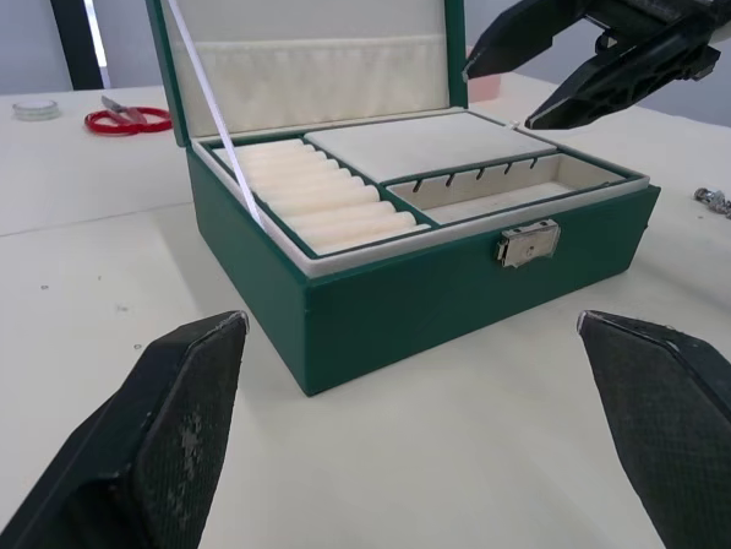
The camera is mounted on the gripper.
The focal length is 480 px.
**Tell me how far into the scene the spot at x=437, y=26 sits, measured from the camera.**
15.2 inches

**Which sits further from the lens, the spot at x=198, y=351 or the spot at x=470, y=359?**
the spot at x=470, y=359

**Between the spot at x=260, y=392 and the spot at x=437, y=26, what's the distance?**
12.7 inches

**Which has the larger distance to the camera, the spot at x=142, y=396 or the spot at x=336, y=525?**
the spot at x=336, y=525

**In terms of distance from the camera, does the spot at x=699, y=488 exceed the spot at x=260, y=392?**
nope

